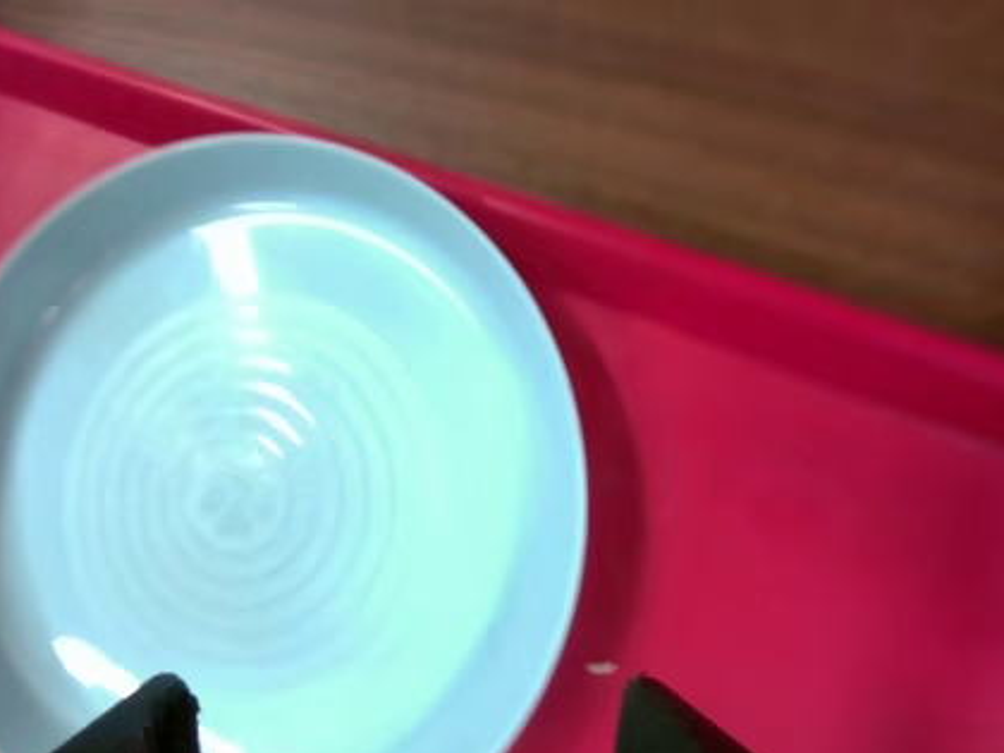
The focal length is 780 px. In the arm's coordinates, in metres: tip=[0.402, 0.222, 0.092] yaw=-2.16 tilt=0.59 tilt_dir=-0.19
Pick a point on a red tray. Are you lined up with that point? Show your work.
Red tray: pixel (880, 560)
Spot straight below the gripper: (501, 616)
Offset right in the image ≈ 0.083 m
Offset up in the image ≈ 0.015 m
Image right, in the arm's axes = (cos(yaw), sin(yaw)) = (cos(-2.16), sin(-2.16)) = (-0.556, -0.831)
Image up, in the arm's axes = (-sin(yaw), cos(yaw)) = (0.831, -0.556)
Move = offset right * image right + offset up * image up = 0.083 * (-0.556, -0.831) + 0.015 * (0.831, -0.556) = (-0.034, -0.077) m
Goal = tip + move = (0.402, 0.222) + (-0.034, -0.077) = (0.368, 0.145) m
Length of the move = sqrt((-0.034)^2 + (-0.077)^2) = 0.084 m
Lined up (within 0.02 m)? 0.084 >= 0.02, so no
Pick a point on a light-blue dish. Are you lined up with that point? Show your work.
Light-blue dish: pixel (249, 500)
Spot straight below the gripper: (501, 616)
Offset right in the image ≈ -0.068 m
Offset up in the image ≈ 0.027 m
Image right, in the arm's axes = (cos(yaw), sin(yaw)) = (cos(-2.16), sin(-2.16)) = (-0.556, -0.831)
Image up, in the arm's axes = (-sin(yaw), cos(yaw)) = (0.831, -0.556)
Move = offset right * image right + offset up * image up = -0.068 * (-0.556, -0.831) + 0.027 * (0.831, -0.556) = (0.060, 0.041) m
Goal = tip + move = (0.402, 0.222) + (0.060, 0.041) = (0.462, 0.263) m
Length of the move = sqrt(0.060^2 + 0.041^2) = 0.073 m
Lined up (within 0.02 m)? 0.073 >= 0.02, so no
